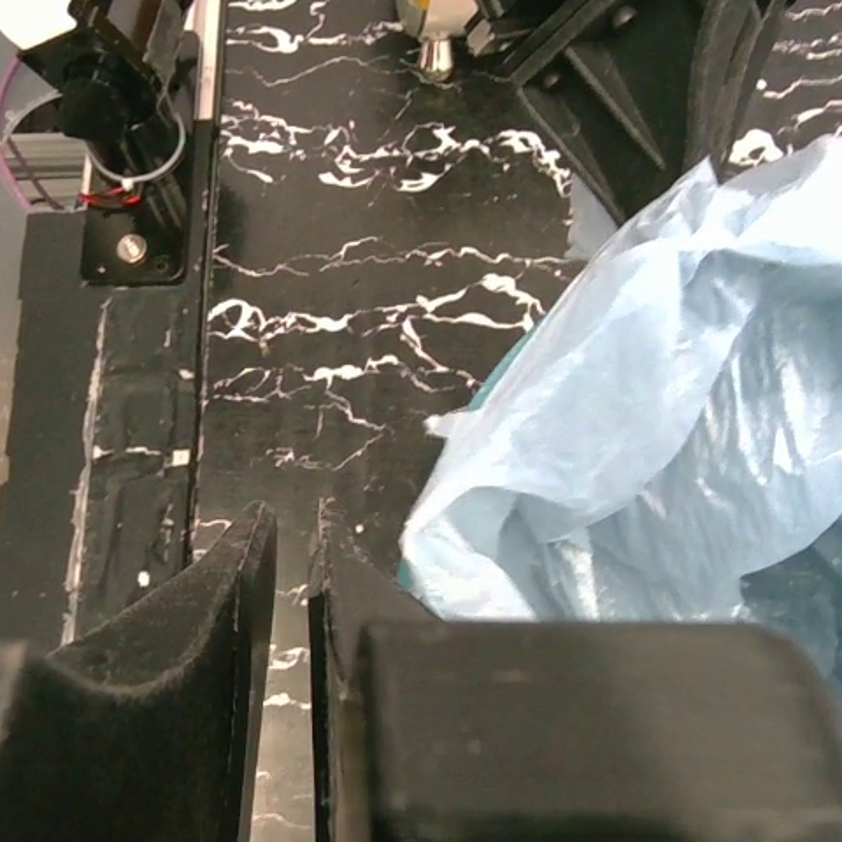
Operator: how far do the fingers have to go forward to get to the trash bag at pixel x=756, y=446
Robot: 5.7 cm
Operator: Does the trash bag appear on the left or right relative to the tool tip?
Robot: right
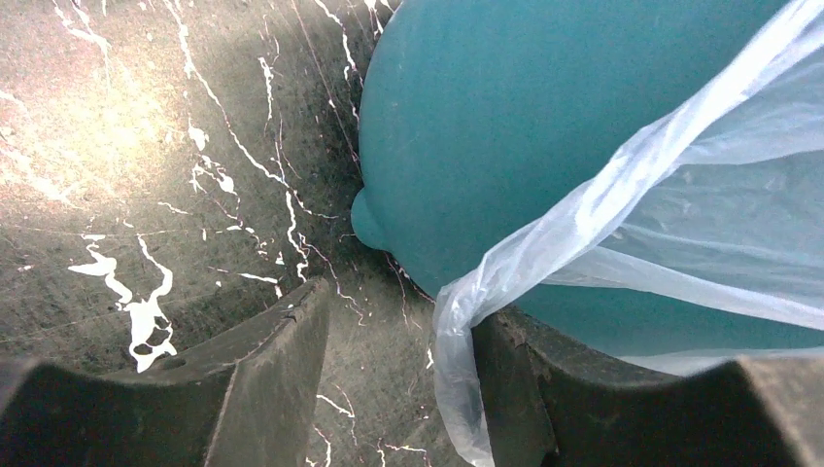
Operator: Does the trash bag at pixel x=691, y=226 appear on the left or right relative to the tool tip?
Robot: right
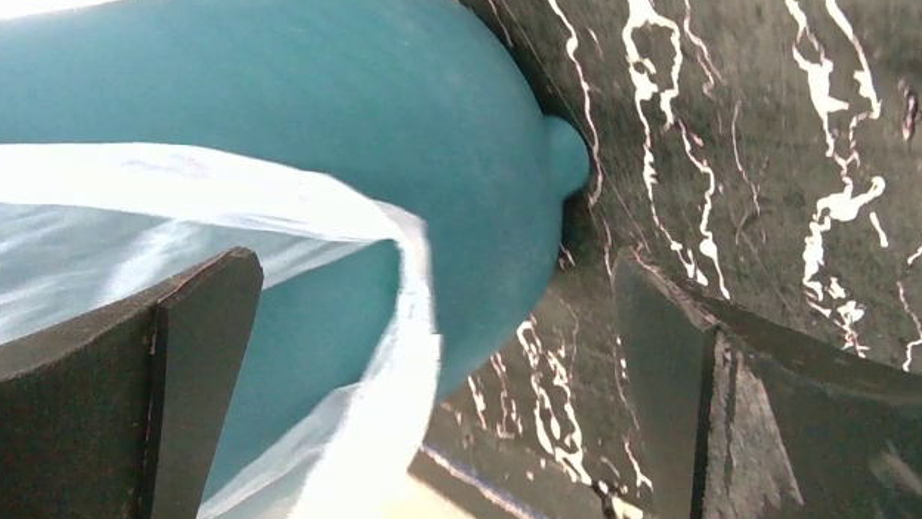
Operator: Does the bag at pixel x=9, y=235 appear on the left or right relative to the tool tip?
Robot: left
